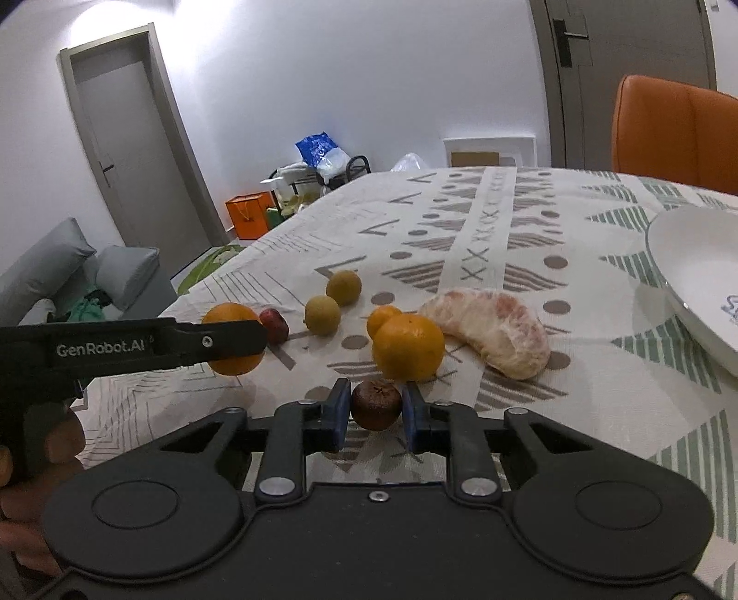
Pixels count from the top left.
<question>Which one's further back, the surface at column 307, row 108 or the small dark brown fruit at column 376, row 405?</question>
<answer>The surface at column 307, row 108 sits farther back.</answer>
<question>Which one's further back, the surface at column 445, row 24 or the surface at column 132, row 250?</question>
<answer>The surface at column 132, row 250 sits farther back.</answer>
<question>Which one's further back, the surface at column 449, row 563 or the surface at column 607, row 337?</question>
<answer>The surface at column 607, row 337 sits farther back.</answer>
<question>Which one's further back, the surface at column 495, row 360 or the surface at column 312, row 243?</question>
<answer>The surface at column 312, row 243 sits farther back.</answer>
